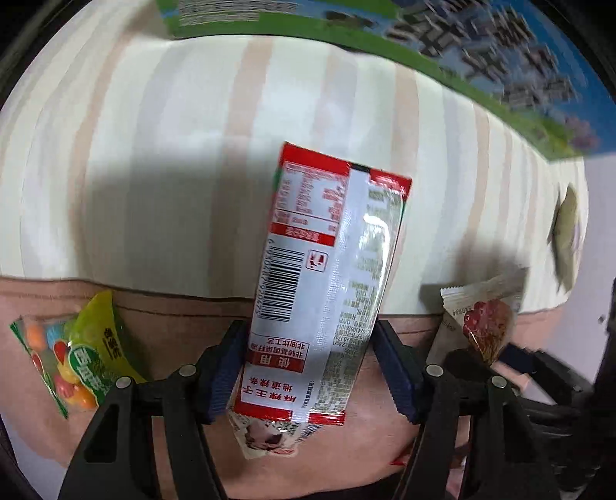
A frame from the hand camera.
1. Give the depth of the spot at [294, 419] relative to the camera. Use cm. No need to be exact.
10 cm
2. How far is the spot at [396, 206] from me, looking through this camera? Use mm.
90 mm
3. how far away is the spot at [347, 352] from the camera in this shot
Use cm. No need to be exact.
10 cm
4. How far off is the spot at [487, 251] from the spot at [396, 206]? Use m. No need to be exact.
0.12 m
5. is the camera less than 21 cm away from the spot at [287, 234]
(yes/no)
Yes
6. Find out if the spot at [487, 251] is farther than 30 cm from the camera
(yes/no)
No
